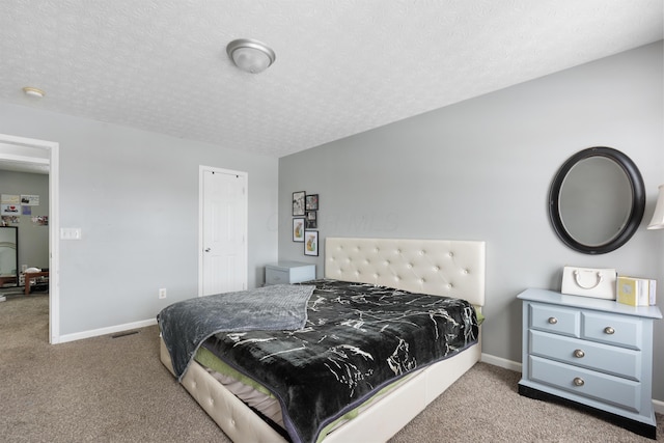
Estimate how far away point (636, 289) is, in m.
1.92
